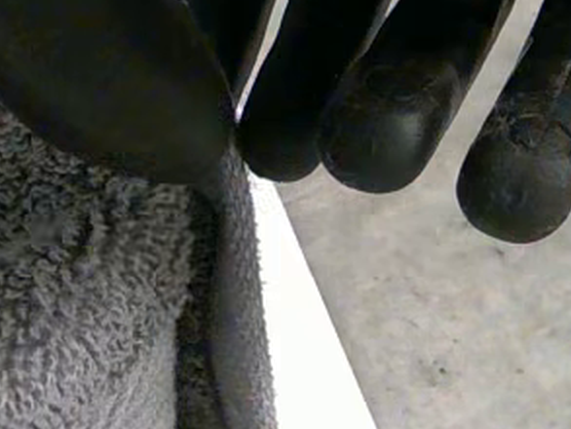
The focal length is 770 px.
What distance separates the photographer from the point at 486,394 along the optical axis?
2.222 feet

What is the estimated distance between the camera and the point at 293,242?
2.398 ft

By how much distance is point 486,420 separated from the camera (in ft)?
2.214

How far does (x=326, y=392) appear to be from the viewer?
627mm

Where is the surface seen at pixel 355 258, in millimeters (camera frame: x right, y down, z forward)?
(66, 42, 732)

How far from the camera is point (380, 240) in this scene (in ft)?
2.380

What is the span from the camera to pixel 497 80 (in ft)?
2.321

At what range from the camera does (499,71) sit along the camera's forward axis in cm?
70.8

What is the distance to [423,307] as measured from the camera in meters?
0.705

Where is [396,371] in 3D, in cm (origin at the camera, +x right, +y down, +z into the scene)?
(10.2, 14.5, 70.7)

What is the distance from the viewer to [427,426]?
69.1 centimetres
